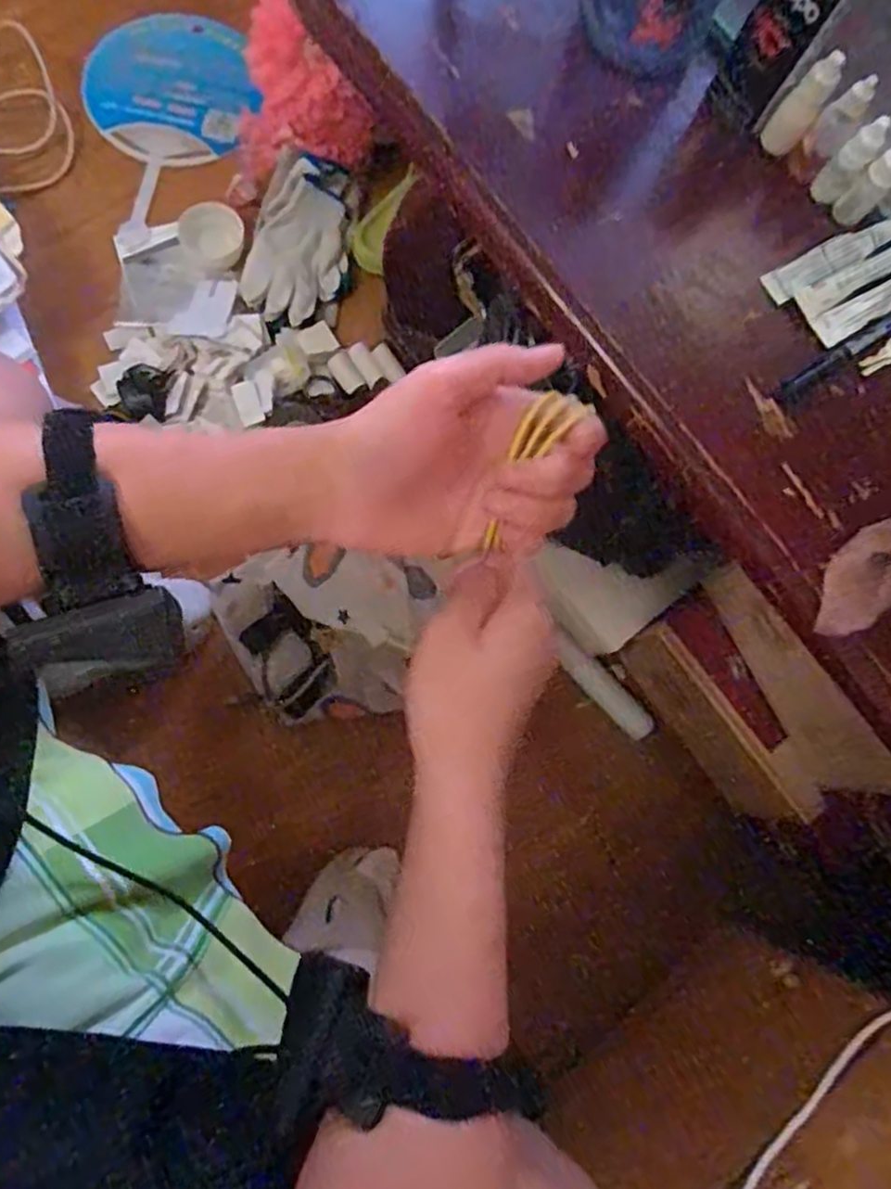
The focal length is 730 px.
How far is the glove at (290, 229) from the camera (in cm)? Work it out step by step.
Edges: (324, 163), (279, 326)
Real size ~ 23.3 cm
Apparent size = sqrt((324 - 279)**2 + (326 - 163)**2) = 169 px
Depth = focal length * real size / apparent size = 730 * 23.3 / 169 = 100.6 cm
